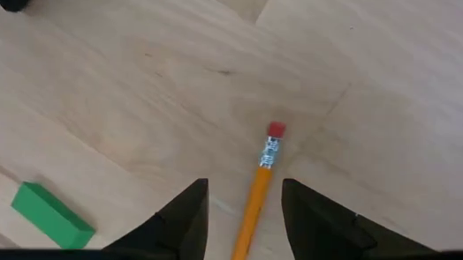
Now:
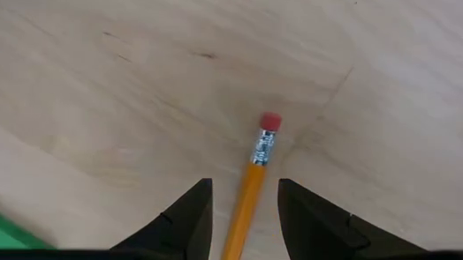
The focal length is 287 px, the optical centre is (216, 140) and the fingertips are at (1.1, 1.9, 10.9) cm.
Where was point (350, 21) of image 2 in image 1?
[349, 45]
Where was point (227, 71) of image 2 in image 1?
[241, 86]
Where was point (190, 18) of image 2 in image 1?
[211, 42]
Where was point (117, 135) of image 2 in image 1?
[150, 137]
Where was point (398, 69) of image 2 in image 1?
[395, 86]
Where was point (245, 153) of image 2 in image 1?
[253, 156]
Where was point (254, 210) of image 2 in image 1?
[262, 208]
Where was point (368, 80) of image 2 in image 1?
[366, 96]
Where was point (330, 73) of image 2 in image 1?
[331, 90]
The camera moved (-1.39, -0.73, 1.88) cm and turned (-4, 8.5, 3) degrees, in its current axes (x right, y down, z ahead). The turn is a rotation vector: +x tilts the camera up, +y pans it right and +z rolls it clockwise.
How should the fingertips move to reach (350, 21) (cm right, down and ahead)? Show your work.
Match in image 1: (349, 45)
Lens distortion: small
With the camera's turn undone = (349, 45) rotated by (4, -8.5, -3) degrees = (298, 22)
Shift in x = 298 − 350 = -52 px
Pixels from centre = 298 − 216 = 82 px
Depth = (focal length × move right − pixels from centre × move ahead) / shift = (287 × (-1.39) − 82 × 1.88) / (-52) = (-398.93 − 154.16) / (-52) = -553.09 / (-52) = 10.6 cm
Right of the camera = (x − centre x) × depth / focal length = (350 − 216) × 10.6 / 287 = 4.9 cm
Down from the camera = (y − centre y) × depth / focal length = (21 − 140) × 10.6 / 287 = -4.4 cm
From the fingertips = (right, down, depth) − fingertips = (4.9, -4.4, 10.6) − (1.1, 1.9, 10.9) = (3.8, -6.3, -0.3) cm
Is that point where the fingertips would close? no
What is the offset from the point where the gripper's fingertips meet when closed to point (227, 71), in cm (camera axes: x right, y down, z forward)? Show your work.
Match in image 1: (241, 86)
Lens distortion: small
With the camera's turn undone = (241, 86) rotated by (4, -8.5, -3) degrees = (195, 65)
Shift in x = 195 − 227 = -32 px
Pixels from centre = 195 − 216 = -21 px
Depth = (focal length × move right − pixels from centre × move ahead) / shift = (287 × (-1.39) − (-21) × 1.88) / (-32) = (-398.93 − (-39.48)) / (-32) = -359.45 / (-32) = 11.2 cm
Right of the camera = (x − centre x) × depth / focal length = (227 − 216) × 11.2 / 287 = 0.4 cm
Down from the camera = (y − centre y) × depth / focal length = (71 − 140) × 11.2 / 287 = -2.7 cm
From the fingertips = (right, down, depth) − fingertips = (0.4, -2.7, 11.2) − (1.1, 1.9, 10.9) = (-0.7, -4.6, 0.3) cm
Is that point where the fingertips would close? no
